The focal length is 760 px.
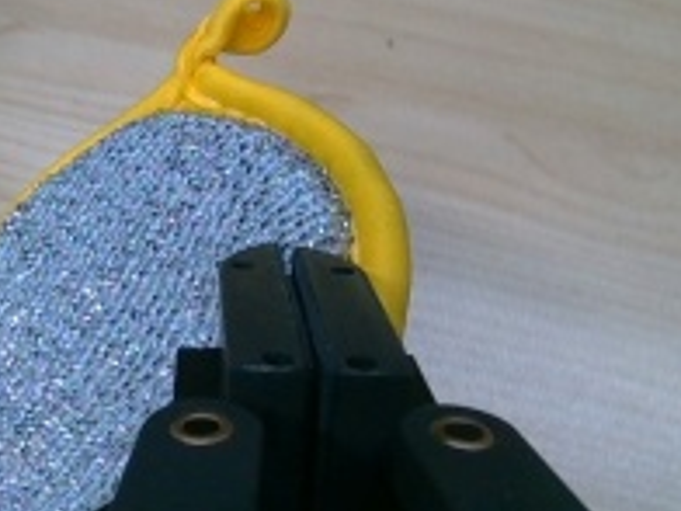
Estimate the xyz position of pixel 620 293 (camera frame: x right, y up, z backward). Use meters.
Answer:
(0.065, -0.009, -0.191)

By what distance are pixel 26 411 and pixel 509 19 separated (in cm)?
17.5

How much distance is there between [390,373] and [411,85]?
0.156 metres

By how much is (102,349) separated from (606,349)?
116 mm

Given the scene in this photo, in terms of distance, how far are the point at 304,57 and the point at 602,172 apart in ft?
0.293

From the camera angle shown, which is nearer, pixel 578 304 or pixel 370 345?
pixel 370 345

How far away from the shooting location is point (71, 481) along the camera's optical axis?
118mm

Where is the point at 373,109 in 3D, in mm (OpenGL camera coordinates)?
(8, 41, -219)

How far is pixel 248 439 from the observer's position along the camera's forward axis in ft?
0.231

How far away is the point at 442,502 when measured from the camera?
65 millimetres

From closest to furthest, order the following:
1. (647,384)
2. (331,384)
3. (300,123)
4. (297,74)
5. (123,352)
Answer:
1. (331,384)
2. (123,352)
3. (300,123)
4. (647,384)
5. (297,74)

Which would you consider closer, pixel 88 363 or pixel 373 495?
pixel 373 495

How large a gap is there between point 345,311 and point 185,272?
5.2 centimetres

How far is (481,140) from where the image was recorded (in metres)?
0.213

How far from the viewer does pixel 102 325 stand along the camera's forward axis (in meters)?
0.135

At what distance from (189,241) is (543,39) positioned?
0.445 ft

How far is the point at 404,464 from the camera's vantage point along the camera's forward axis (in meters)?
0.073

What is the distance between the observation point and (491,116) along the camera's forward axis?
21.6cm

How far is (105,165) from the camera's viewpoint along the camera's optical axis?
0.154 meters

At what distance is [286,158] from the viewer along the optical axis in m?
0.142

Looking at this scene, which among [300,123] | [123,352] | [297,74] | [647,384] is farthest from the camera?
[297,74]

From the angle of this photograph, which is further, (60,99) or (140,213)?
(60,99)

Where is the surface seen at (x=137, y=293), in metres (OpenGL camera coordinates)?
(-0.038, -0.007, -0.136)
